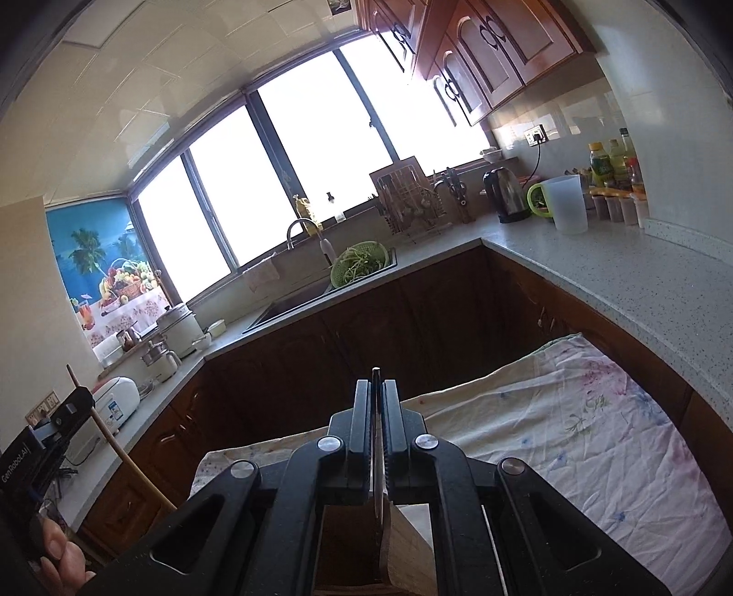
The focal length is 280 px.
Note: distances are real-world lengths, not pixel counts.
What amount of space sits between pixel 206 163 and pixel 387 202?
4.671 ft

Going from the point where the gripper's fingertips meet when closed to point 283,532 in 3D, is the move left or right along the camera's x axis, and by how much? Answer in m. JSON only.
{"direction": "left", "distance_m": 0.020}

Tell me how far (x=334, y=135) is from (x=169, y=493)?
206.9 centimetres

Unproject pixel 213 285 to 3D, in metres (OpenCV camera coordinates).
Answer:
(-1.176, -0.217, 1.846)

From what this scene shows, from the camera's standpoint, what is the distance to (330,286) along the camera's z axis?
4.520 feet

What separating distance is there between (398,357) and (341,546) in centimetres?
104.6

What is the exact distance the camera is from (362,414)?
0.094m

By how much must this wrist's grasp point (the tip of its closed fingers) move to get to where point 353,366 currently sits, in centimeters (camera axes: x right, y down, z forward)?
(-8.2, 18.8, 109.6)

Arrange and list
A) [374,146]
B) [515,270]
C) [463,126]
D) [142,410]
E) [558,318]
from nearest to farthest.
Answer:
[558,318]
[515,270]
[142,410]
[463,126]
[374,146]

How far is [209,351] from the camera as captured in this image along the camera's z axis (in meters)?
1.281

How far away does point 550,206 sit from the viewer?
25.43 inches

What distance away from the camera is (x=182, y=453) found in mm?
899

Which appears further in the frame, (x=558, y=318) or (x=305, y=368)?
(x=305, y=368)

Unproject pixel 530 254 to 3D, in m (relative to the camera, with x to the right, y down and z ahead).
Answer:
(0.410, -0.157, 0.638)

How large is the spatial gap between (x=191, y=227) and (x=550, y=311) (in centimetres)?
223.6

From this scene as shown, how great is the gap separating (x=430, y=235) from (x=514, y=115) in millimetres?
793

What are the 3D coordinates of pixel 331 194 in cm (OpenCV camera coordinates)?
(-23.6, -70.1, 152.9)

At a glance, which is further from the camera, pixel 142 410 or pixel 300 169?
pixel 300 169

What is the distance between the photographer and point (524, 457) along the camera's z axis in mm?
263

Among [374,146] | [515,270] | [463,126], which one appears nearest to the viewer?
[515,270]

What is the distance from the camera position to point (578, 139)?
713 millimetres

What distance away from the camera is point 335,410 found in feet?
4.355

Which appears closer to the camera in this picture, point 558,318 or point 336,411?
point 558,318

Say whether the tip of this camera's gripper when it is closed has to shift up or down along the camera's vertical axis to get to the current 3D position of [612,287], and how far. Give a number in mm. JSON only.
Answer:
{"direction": "up", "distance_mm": 84}

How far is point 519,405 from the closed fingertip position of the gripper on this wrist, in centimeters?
29.5

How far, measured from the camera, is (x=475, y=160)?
146.7 cm

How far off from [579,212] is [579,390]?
574 millimetres
